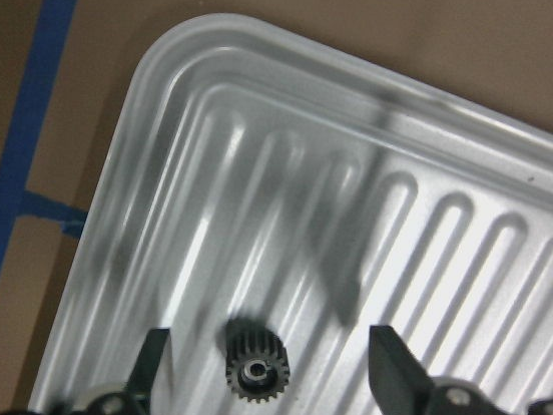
[INFO] claw alignment to the small black bearing gear: Left 0.004 m and down 0.005 m.
